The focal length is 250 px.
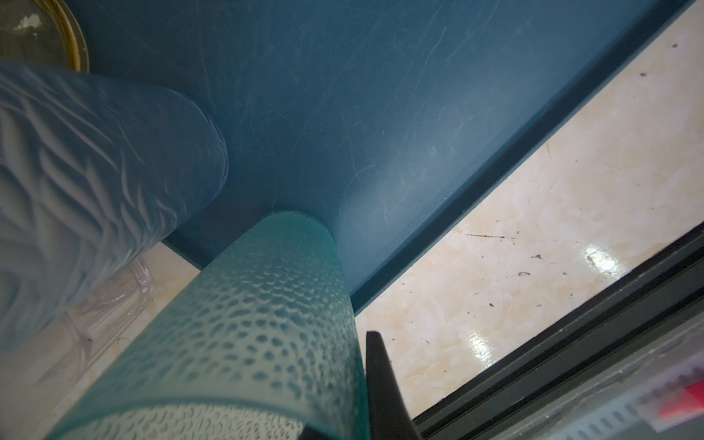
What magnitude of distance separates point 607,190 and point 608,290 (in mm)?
72

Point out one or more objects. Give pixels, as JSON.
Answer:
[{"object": "teal dotted glass", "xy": [267, 323]}]

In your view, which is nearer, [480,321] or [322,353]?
[322,353]

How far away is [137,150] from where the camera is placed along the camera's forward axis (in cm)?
8.8

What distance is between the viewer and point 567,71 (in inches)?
5.11

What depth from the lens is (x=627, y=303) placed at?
0.18 metres

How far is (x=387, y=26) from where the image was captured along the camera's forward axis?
0.405ft

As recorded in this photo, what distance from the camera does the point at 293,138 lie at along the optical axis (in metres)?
0.14

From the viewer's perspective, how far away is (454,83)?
13.2cm

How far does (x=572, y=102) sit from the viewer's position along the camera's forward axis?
13.2 cm

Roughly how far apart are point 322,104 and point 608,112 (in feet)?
0.53

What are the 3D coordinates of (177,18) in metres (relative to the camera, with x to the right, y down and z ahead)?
(-0.089, -0.090, 0.123)

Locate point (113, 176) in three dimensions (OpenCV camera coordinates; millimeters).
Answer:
(-75, -10, 76)

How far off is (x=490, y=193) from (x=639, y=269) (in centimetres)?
12.9

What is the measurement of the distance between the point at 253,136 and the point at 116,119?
6.2cm

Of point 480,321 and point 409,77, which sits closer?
point 409,77

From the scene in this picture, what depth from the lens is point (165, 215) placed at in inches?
4.05

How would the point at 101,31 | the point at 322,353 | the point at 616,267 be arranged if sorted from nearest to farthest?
the point at 322,353 < the point at 101,31 < the point at 616,267
